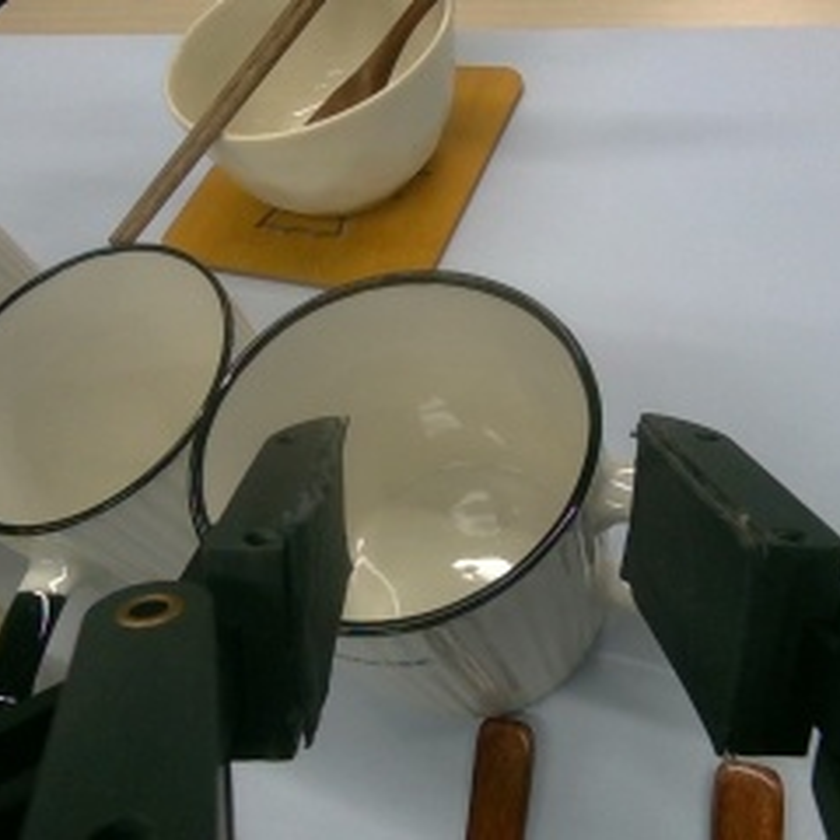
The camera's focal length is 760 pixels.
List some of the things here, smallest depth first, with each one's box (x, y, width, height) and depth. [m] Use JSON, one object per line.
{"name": "brown wooden handle", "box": [466, 718, 70, 122], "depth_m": 0.205}
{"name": "white mug", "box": [192, 273, 442, 441], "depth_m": 0.245}
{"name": "wooden chopstick", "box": [108, 0, 218, 245], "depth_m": 0.261}
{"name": "cream bowl", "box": [168, 0, 287, 214], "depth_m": 0.282}
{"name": "wooden spoon", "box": [308, 0, 130, 126], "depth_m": 0.306}
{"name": "yellow coaster", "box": [161, 66, 364, 221], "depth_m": 0.353}

